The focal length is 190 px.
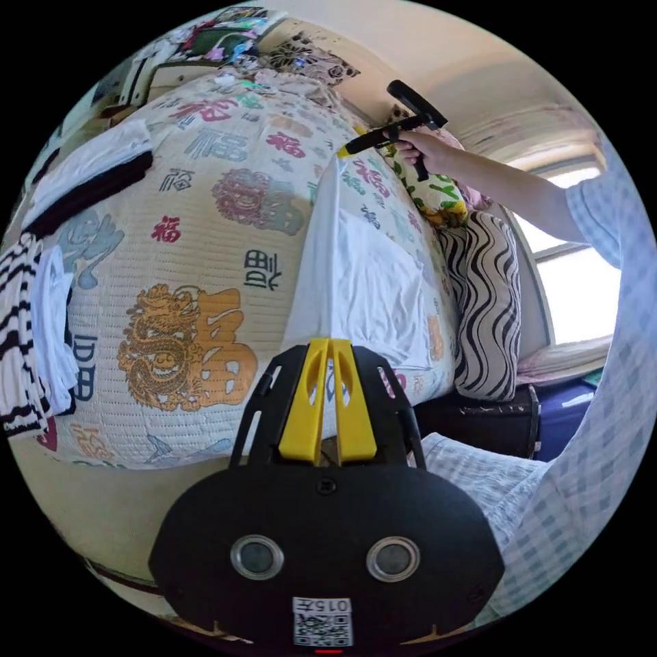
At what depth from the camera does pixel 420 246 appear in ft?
2.601

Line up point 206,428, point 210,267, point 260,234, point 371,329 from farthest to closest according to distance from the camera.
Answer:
point 371,329
point 260,234
point 210,267
point 206,428

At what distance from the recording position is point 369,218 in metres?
0.537

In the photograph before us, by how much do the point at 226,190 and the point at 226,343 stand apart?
11.61 inches

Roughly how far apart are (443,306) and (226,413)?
3.041 feet

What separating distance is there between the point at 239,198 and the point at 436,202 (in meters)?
1.110

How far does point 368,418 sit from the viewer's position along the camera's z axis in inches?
2.83

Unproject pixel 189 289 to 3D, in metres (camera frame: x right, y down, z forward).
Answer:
(-0.209, -0.067, 0.233)

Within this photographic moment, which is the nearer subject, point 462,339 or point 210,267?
point 210,267

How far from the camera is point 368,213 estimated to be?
54.4cm

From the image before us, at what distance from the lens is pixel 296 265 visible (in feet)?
1.132

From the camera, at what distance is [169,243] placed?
21.2 cm

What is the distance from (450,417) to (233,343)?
91.8 cm

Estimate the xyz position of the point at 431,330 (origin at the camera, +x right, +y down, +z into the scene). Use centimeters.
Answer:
(36.8, -1.5, 65.7)

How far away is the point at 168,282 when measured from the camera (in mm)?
212

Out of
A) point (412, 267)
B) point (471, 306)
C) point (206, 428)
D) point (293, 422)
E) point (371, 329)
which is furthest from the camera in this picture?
point (471, 306)

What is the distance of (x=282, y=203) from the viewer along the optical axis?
0.349 metres

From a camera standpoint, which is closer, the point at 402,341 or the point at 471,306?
the point at 402,341

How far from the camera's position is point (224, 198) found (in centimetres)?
27.1

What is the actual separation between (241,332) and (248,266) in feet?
0.368

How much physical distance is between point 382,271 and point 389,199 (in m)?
0.472

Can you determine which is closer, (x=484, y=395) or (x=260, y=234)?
(x=260, y=234)

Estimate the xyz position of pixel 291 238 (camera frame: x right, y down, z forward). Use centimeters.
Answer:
(-7.9, -19.0, 34.9)
